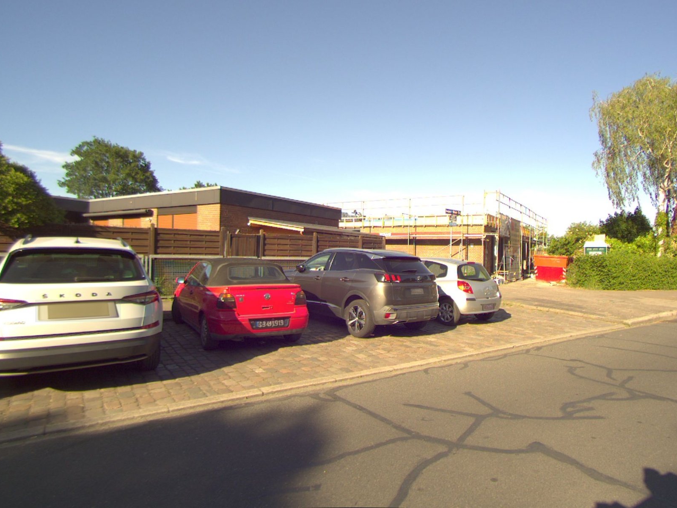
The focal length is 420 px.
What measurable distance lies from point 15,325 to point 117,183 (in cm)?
6769

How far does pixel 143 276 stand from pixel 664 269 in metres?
23.3

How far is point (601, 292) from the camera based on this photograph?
15.9 metres

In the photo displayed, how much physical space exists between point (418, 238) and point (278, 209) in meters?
9.66

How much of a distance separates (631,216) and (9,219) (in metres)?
38.7

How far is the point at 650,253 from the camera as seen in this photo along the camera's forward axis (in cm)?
2050

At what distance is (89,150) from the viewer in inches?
2640

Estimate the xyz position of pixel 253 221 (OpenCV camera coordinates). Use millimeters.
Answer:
(-3304, -1201, 16353)

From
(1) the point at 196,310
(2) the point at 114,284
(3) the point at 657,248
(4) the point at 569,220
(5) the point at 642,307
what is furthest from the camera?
(4) the point at 569,220

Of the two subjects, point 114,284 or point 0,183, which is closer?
point 114,284

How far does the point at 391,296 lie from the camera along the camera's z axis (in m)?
7.55

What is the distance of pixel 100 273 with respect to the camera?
4.63m

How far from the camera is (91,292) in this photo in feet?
14.7

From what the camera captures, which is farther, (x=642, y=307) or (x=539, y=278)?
(x=539, y=278)

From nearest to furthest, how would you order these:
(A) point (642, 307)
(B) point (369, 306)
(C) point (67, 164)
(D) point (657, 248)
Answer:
1. (B) point (369, 306)
2. (A) point (642, 307)
3. (D) point (657, 248)
4. (C) point (67, 164)

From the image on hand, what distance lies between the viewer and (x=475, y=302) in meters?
9.25

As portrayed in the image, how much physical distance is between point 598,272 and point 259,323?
714 inches

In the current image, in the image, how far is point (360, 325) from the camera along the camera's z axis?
26.0 feet

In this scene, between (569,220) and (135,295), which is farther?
(569,220)

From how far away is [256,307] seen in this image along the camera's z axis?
21.1 feet

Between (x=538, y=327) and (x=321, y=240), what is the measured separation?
742 cm

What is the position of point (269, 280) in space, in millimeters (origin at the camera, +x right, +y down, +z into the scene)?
(-1088, 415, 6685)

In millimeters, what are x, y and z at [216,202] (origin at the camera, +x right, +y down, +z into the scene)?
(-4322, -1765, 14974)
